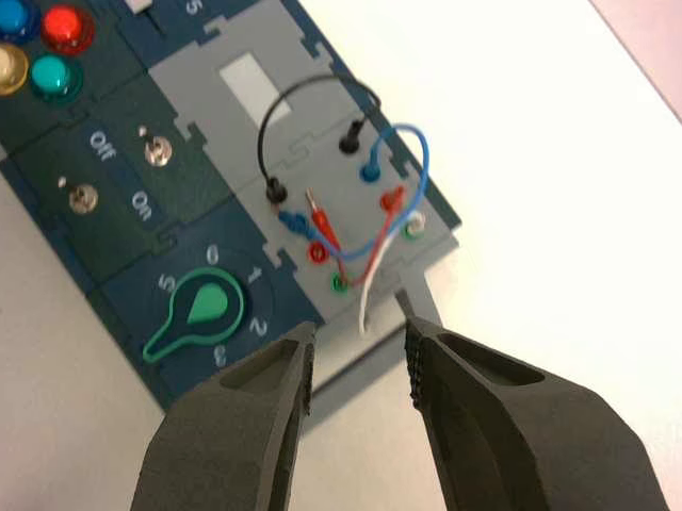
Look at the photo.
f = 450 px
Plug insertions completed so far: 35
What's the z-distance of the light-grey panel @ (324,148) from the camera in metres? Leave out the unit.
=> 0.289
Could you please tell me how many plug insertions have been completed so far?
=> 35 plug insertions have been completed so far.
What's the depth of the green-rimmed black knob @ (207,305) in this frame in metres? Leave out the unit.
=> 0.252
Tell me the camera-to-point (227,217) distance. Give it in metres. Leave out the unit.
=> 0.280
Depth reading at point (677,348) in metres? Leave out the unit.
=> 0.384
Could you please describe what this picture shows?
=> A gripper with two dark jaws is open above a pale surface, near a board of interlocking blue, green and grey panels with coloured buttons, switches, a dial and several coloured wires.
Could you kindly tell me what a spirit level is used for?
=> A spirit level is used to check whether a surface is perfectly horizontal or vertical.
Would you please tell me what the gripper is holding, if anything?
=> The gripper doesn't appear to be holding anything.
